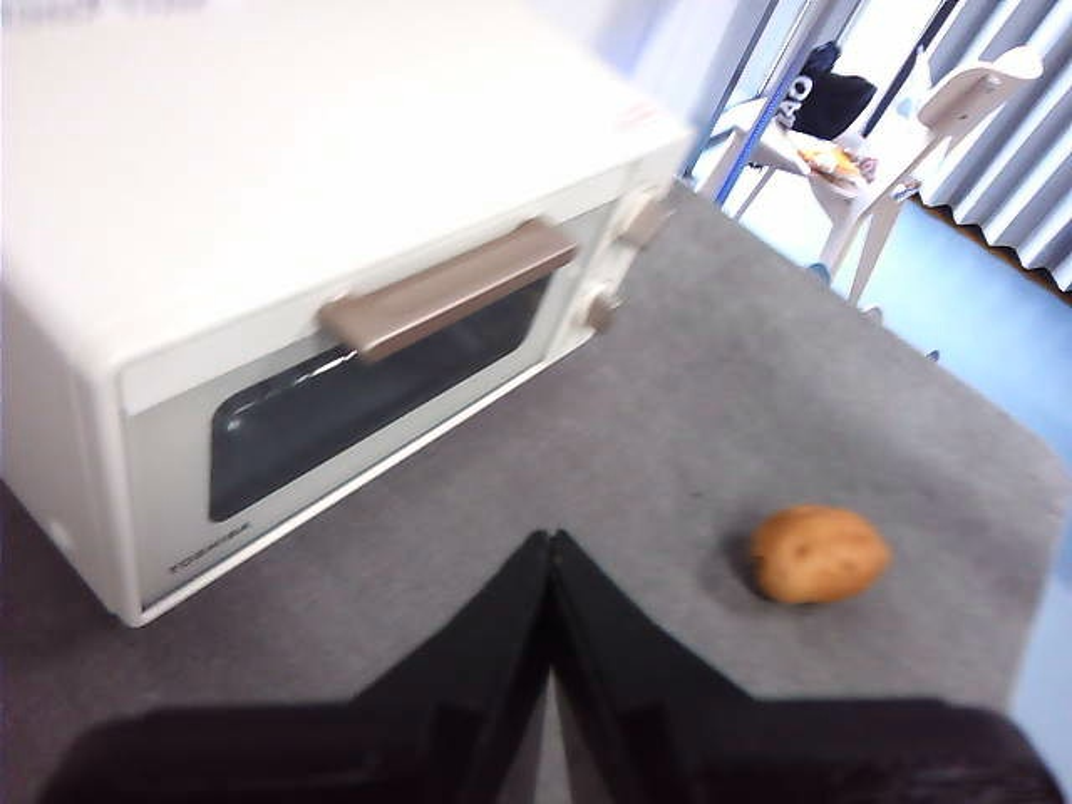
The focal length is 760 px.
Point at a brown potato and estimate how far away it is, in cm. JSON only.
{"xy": [816, 553], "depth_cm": 47.8}
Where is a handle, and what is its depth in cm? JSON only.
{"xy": [381, 322], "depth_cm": 29.1}
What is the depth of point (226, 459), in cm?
31.3
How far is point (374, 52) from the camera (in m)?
0.390
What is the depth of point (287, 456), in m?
0.351
